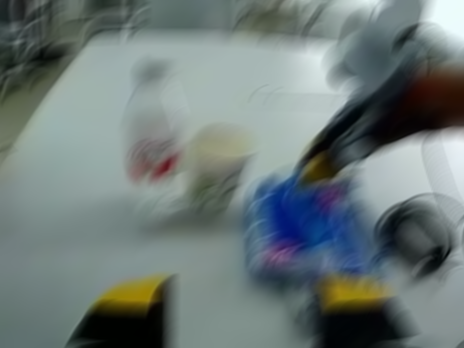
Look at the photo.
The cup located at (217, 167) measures six centimetres across.
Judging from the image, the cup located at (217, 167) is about ten centimetres long.
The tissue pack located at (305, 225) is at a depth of twenty-nine centimetres.
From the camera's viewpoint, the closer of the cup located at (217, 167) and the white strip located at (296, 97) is the cup.
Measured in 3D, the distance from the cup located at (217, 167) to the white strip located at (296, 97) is forty-three centimetres.
